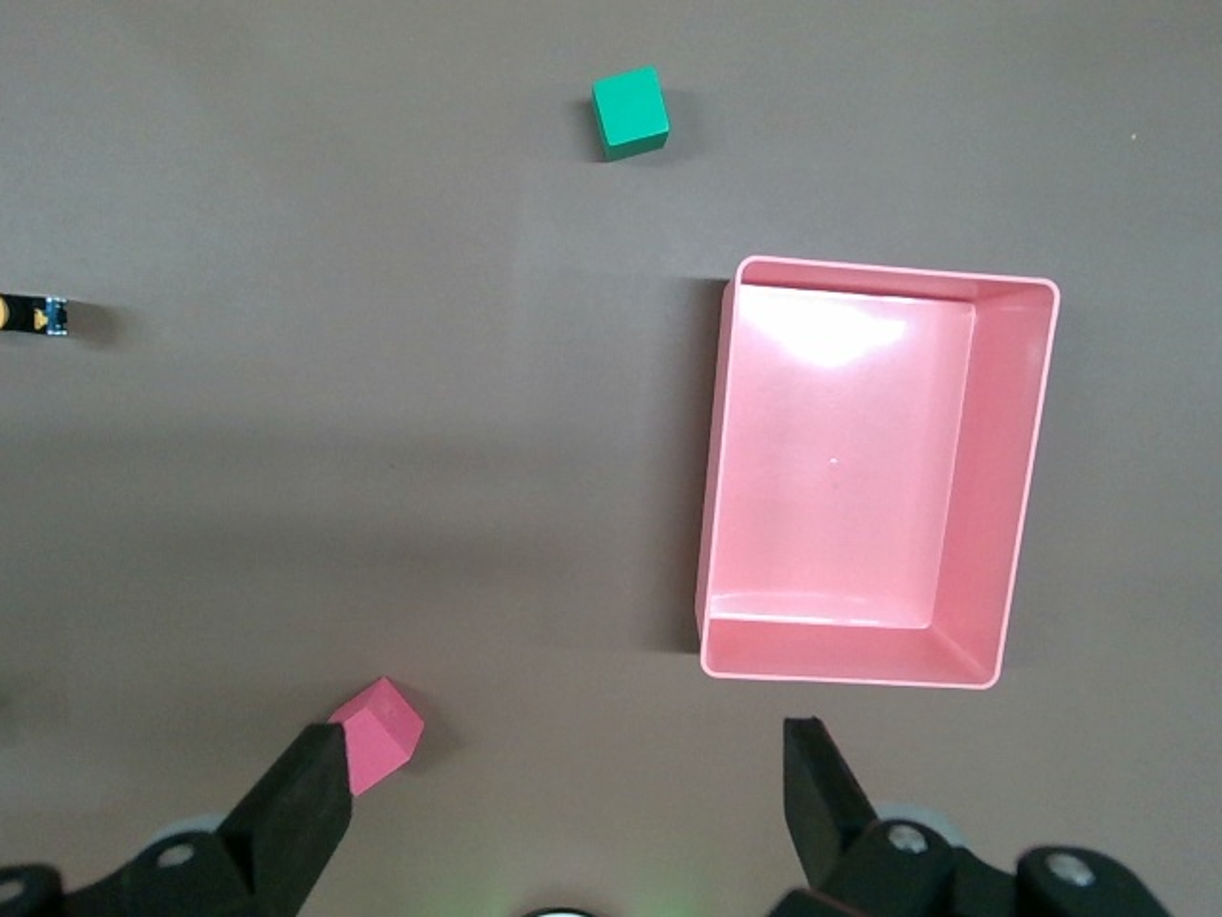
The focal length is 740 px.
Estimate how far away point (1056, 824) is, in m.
0.719
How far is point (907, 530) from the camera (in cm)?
66.8
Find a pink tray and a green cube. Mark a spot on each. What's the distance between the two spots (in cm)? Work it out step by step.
Pink tray: at (881, 400), depth ≈ 64.7 cm
Green cube: at (631, 106), depth ≈ 55.3 cm
Offset in the image plane ≈ 30.8 cm
Depth offset = 64.7 - 55.3 = 9.4 cm
Total distance = √(offset in the image plane² + depth offset²) = √(30.8² + 9.4²) = 32.2 cm
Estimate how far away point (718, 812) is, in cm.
70.7
